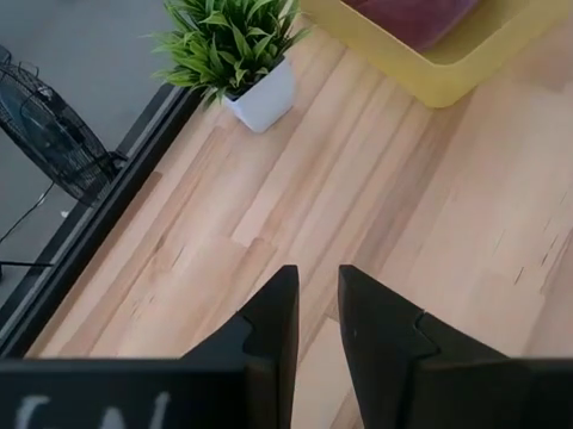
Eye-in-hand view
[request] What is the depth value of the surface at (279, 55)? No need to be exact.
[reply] 13 in.
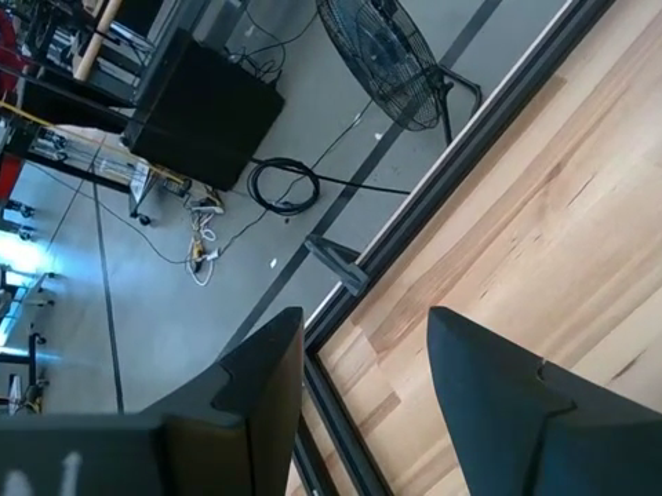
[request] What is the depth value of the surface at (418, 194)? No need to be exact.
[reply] 17 in.
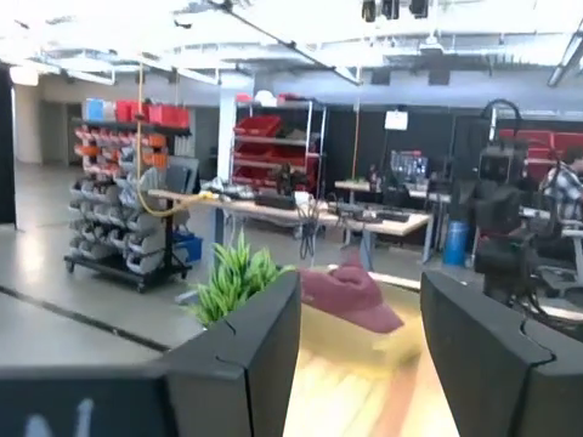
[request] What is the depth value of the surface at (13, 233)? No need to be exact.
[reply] 182 in.
